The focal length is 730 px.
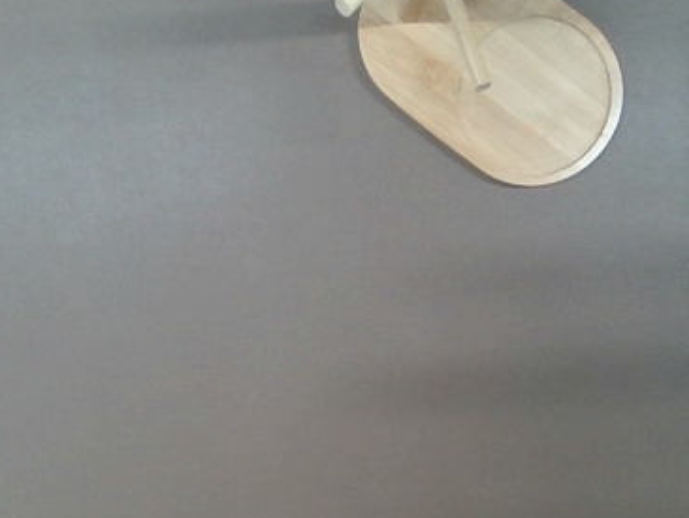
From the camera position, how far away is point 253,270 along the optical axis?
0.595 m

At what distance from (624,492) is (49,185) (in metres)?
0.545

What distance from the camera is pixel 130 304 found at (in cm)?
59.3

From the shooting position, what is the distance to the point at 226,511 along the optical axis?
60.9 cm

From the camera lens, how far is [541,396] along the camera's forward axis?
0.611m

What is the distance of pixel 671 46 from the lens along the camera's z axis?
0.594 m

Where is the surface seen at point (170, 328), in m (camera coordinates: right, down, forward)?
(-0.144, 0.058, 0.596)

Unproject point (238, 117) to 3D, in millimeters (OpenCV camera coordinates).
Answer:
(-84, -110, 586)

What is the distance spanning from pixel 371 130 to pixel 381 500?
12.13 inches

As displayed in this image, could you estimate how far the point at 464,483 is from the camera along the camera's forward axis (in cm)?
61.4

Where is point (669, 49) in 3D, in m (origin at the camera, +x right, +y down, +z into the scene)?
(0.253, -0.162, 0.594)

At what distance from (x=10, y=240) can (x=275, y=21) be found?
0.275m

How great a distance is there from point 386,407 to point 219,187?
22.8 cm

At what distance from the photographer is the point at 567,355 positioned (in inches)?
23.97

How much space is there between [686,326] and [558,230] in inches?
5.35

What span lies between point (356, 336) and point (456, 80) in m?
0.216

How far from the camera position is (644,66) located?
59.4cm

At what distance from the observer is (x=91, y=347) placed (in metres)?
0.594
